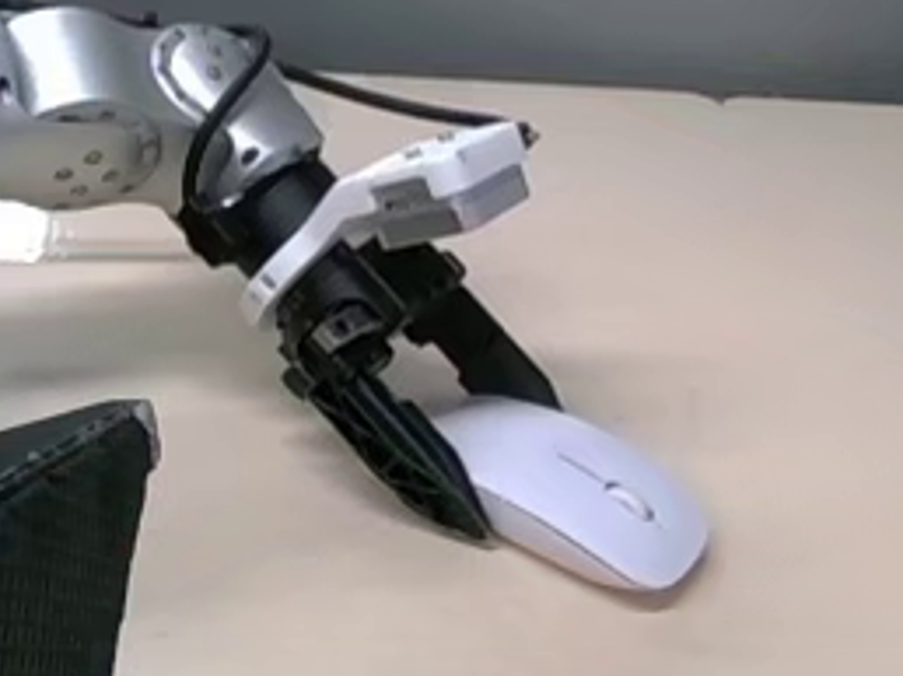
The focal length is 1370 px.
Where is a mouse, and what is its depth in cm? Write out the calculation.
Position in the image: (568, 492)
Endpoints: (439, 427), (699, 557)
Apparent size = sqrt((699 - 439)^2 + (557 - 427)^2) = 291 px
Real size: about 9.9 cm
Distance = focal length * real size / apparent size = 1370 * 9.9 / 291 = 46.6 cm
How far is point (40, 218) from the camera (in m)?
0.56
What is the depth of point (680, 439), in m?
0.51
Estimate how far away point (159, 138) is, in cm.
46.5
